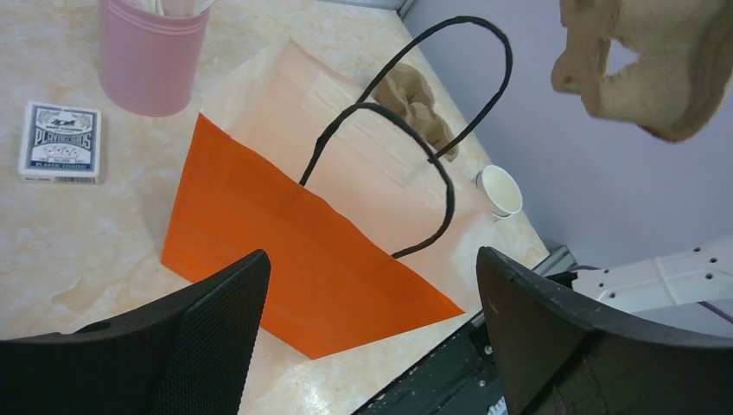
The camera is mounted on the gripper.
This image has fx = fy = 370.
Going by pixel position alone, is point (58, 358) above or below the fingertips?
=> In the shot, point (58, 358) is below the fingertips.
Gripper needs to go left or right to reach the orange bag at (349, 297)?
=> Left, no doubt.
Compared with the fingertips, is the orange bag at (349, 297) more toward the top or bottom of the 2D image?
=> The orange bag at (349, 297) is nearer the bottom of the 2D image than the fingertips.
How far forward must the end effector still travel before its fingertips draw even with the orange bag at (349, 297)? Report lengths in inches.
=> About 2.2 in along the axis.
